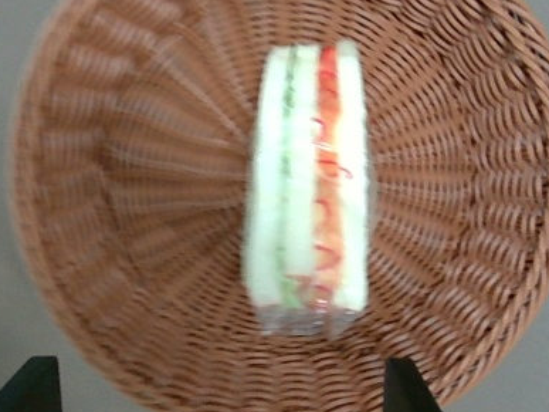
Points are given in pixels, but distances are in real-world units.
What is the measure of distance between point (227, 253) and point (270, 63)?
0.376 feet

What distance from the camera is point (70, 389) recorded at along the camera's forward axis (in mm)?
359

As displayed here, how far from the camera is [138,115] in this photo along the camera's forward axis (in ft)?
1.04

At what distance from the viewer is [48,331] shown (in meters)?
0.35

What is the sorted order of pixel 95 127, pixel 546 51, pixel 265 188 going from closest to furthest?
pixel 265 188
pixel 546 51
pixel 95 127

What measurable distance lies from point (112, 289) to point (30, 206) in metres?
0.07

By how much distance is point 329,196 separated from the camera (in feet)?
0.76

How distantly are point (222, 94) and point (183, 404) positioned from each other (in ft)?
0.58

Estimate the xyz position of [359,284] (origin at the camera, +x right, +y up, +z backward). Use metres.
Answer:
(0.034, -0.031, -0.222)

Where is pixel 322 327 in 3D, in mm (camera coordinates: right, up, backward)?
(21, -52, -240)

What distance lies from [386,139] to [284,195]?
10.8 centimetres

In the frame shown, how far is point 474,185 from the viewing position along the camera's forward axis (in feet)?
1.05

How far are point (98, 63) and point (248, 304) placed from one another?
16.4 centimetres

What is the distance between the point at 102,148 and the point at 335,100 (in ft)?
0.47

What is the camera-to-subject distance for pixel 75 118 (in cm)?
29.9

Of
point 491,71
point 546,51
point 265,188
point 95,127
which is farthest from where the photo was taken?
point 95,127

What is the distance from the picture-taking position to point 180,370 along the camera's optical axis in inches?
12.57

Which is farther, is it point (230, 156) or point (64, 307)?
point (230, 156)

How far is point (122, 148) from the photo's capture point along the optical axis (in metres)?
0.32

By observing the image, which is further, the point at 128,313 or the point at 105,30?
the point at 128,313

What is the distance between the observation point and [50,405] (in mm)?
143

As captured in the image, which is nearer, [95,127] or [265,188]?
[265,188]

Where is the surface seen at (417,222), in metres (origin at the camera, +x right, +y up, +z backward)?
(0.084, -0.009, -0.324)
